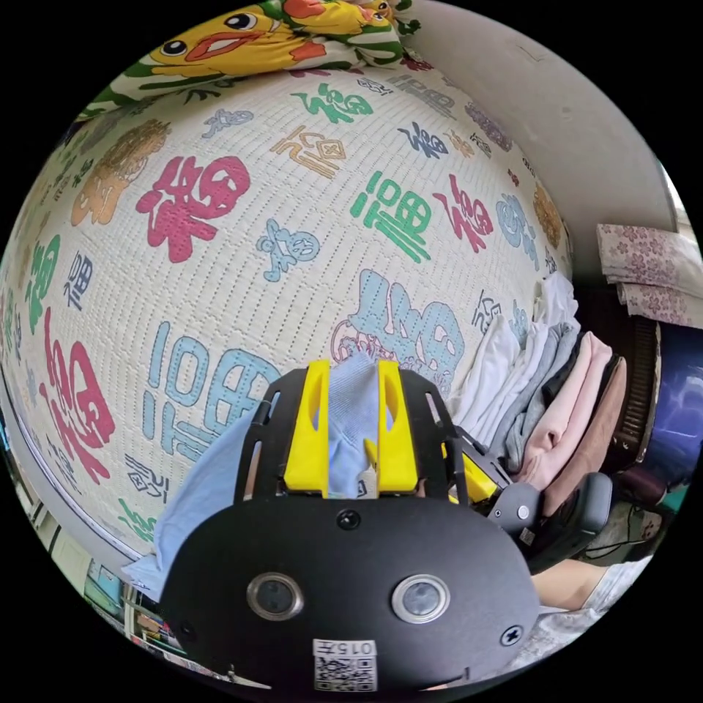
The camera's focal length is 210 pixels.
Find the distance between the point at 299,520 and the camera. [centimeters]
4.5
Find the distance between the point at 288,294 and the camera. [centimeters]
20.9
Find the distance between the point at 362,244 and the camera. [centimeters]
23.1
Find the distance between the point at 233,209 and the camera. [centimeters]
17.0
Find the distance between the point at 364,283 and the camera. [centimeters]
23.8
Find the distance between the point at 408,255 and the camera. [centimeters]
25.5
